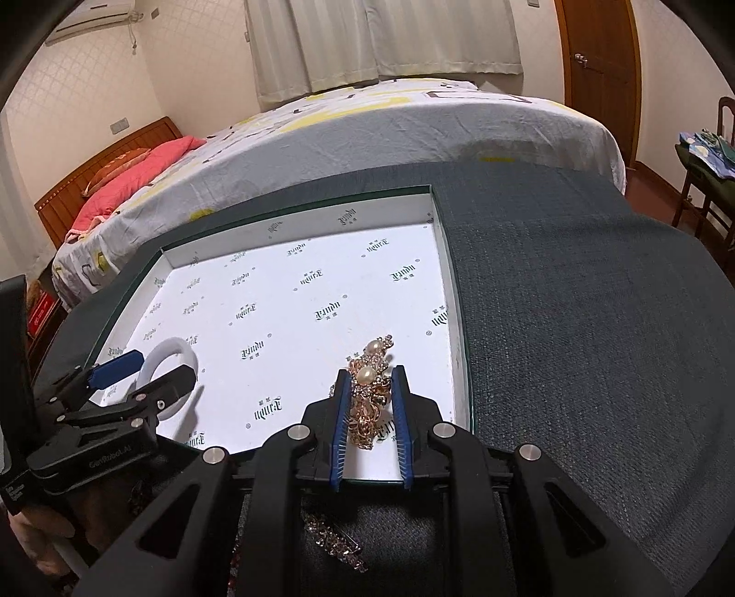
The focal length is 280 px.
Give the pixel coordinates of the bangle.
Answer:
(172, 357)

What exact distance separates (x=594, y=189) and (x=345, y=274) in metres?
0.349

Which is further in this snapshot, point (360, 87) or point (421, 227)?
point (360, 87)

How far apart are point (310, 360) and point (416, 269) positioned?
3.83 inches

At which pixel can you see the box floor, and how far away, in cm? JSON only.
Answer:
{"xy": [298, 293], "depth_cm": 20.9}

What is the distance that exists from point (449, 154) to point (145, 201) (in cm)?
70.2

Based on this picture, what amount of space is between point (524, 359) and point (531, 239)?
0.377 feet

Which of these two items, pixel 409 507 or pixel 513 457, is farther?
pixel 409 507

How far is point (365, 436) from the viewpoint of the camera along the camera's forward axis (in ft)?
0.402

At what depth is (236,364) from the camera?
0.175m

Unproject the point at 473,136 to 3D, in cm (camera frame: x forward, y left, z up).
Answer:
(36.2, -16.1, 26.9)

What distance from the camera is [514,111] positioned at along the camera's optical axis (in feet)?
1.057

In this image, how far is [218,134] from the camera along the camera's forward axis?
4.489ft

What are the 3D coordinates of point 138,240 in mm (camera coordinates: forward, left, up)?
(543, 619, 178)

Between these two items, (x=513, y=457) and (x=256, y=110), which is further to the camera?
(x=256, y=110)

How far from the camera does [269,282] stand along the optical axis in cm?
22.6

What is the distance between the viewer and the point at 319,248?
243 mm

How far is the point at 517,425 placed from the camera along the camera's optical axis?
0.377 feet

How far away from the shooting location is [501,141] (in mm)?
357
